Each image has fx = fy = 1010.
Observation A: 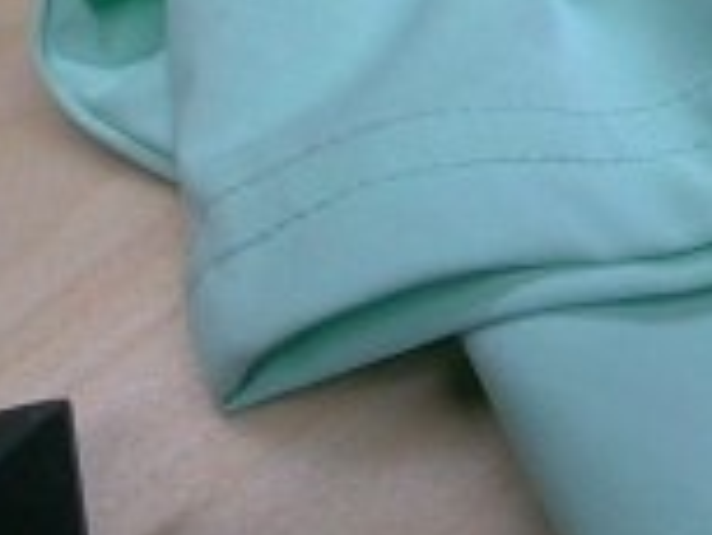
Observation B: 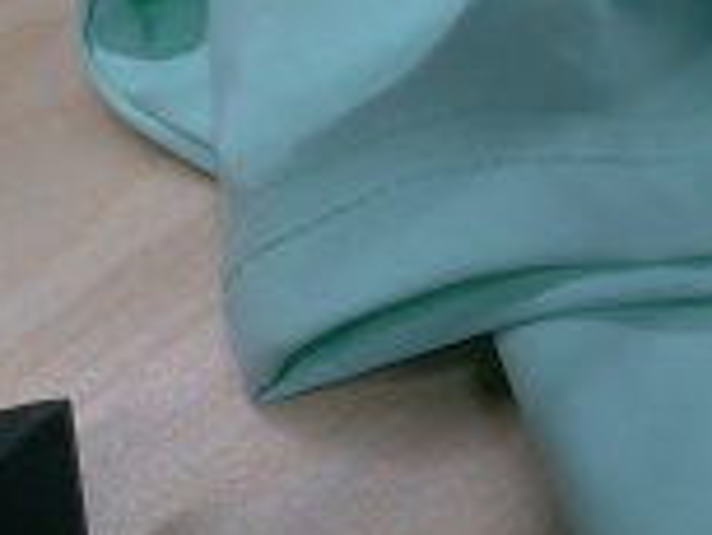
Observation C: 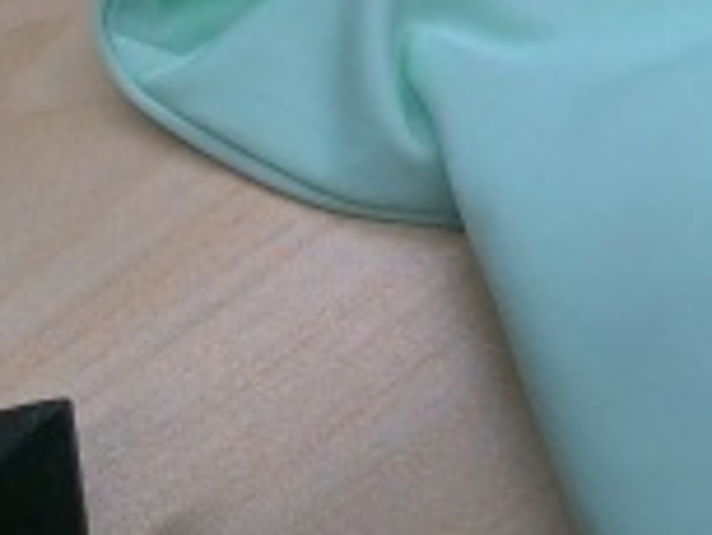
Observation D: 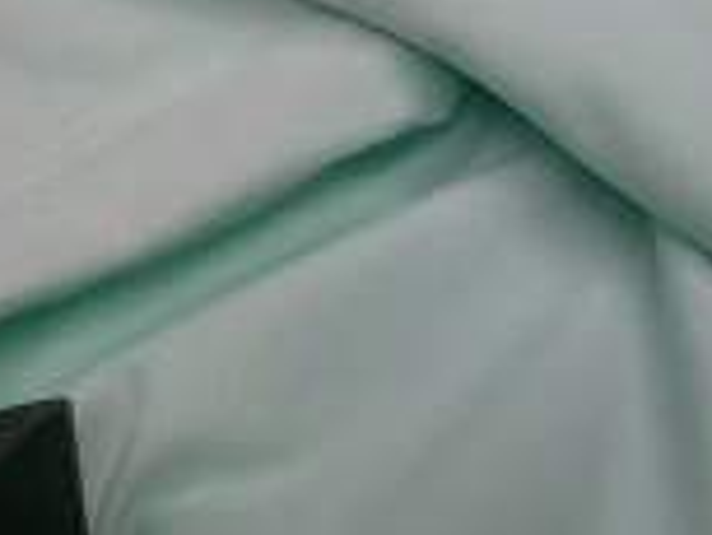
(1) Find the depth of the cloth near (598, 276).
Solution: I'd estimate 96 millimetres.
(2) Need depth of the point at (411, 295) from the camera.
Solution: It's 96 millimetres away.
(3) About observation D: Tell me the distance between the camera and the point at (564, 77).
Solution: 94 millimetres, roughly.
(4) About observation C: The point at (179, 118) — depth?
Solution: Its depth is about 127 millimetres.
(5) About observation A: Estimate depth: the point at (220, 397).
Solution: I'd estimate 109 millimetres.
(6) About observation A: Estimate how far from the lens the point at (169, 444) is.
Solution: 108 millimetres or so.
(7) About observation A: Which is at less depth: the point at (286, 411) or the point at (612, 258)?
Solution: That's the point at (612, 258).
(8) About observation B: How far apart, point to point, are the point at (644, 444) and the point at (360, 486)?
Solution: I get 30 millimetres.
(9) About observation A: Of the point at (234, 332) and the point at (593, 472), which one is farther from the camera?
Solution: the point at (234, 332)
